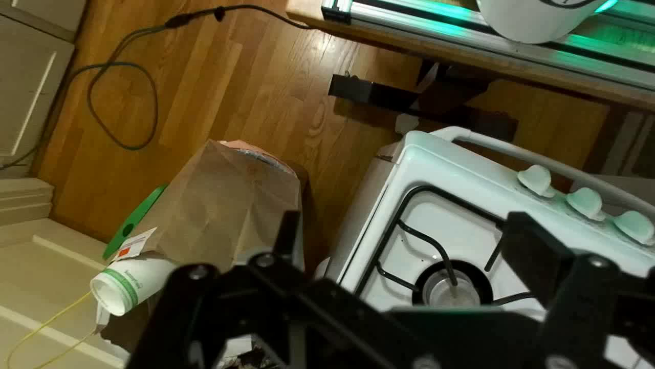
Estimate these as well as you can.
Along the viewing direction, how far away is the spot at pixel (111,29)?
Approximately 1.469 metres.
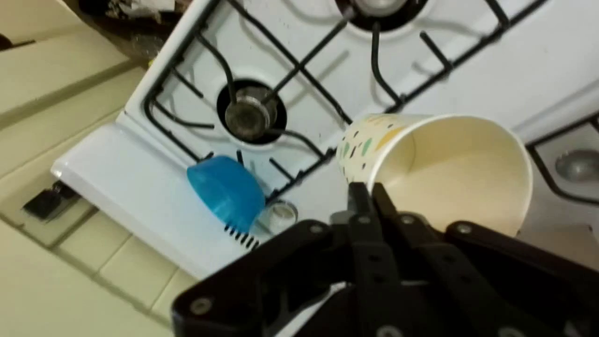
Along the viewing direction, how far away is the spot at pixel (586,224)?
Approximately 0.364 metres.
